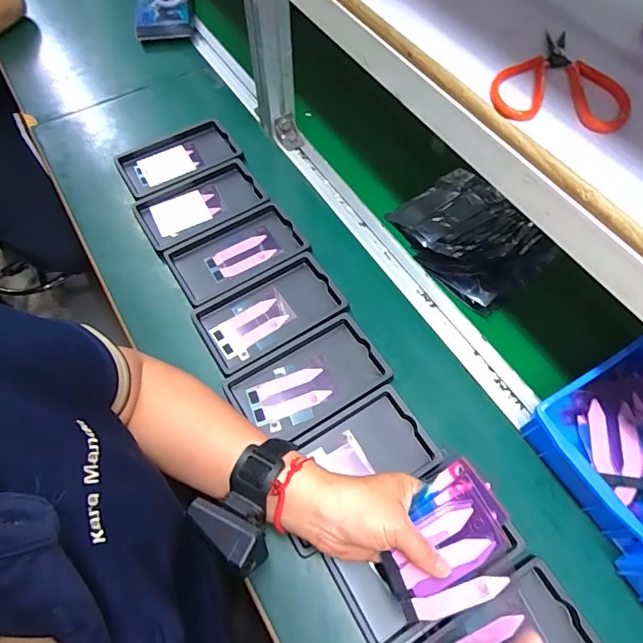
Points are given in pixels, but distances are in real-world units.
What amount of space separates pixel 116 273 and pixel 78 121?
29.4 centimetres

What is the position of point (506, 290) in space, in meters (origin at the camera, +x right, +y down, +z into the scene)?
(0.214, -0.036, 0.525)

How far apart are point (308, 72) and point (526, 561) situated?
750mm

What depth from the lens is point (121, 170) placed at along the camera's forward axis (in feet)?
2.07

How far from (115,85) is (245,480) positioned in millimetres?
654

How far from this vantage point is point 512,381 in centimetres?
49.5

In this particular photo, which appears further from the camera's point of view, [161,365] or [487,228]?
[487,228]

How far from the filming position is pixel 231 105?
70.2 centimetres

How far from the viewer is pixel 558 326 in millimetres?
534

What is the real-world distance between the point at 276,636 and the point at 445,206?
496 millimetres

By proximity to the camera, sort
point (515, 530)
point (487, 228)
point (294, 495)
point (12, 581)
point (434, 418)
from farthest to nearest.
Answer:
point (487, 228) → point (434, 418) → point (515, 530) → point (294, 495) → point (12, 581)

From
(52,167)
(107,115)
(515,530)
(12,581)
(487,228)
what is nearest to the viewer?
(12,581)

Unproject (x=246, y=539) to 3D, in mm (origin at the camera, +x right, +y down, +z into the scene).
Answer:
(-55, 161, 334)

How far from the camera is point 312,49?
2.346ft

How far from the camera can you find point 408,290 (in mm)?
554

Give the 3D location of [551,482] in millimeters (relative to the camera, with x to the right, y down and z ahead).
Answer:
(221, 155, 436)

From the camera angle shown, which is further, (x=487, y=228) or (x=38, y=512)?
(x=487, y=228)

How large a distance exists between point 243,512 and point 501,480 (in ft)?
0.82

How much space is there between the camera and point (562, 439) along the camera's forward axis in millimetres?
402

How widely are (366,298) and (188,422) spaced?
0.27 m

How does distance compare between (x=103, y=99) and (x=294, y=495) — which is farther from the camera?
(x=103, y=99)

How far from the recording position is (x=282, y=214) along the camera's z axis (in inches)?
22.83

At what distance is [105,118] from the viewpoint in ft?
2.24
